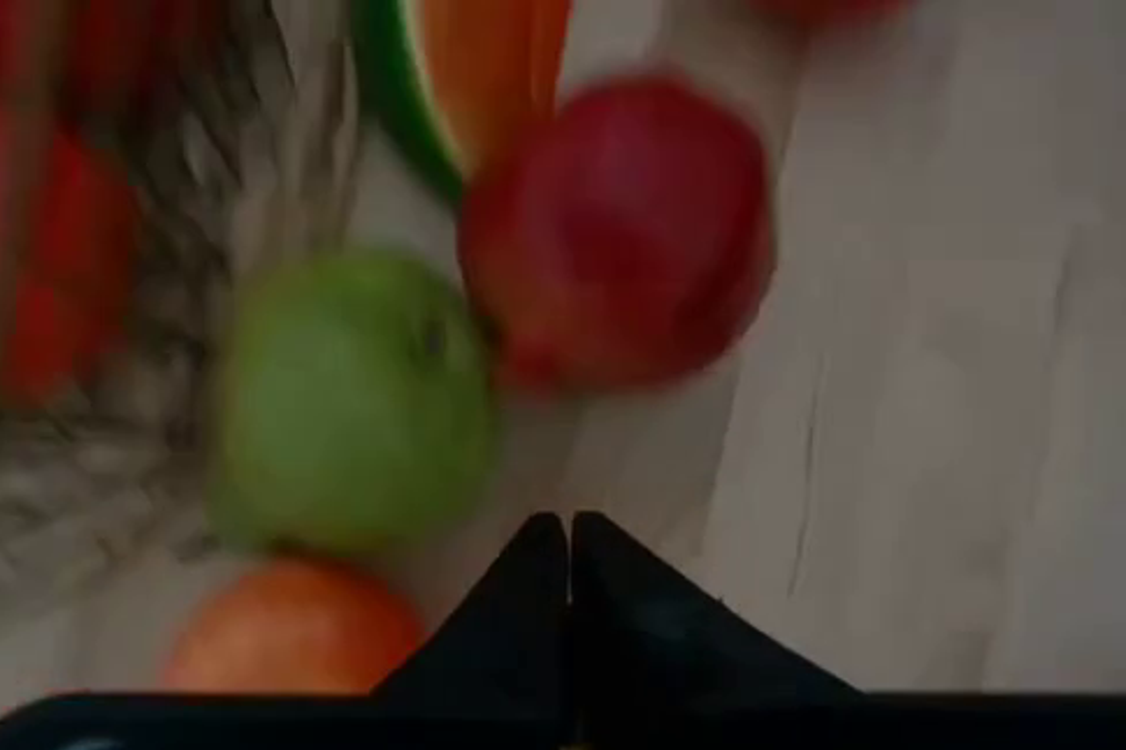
From the camera's view, which side of the green pear faces away from the orange-red toy apple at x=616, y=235, left or right, so a sideways reach there won't hit the orange-red toy apple? Return JSON.
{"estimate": "left"}
Asked to hand over the left-hand one of the two as seen in the picture, which would you give, the orange-red toy apple or the green pear? Return JSON.
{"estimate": "the green pear"}
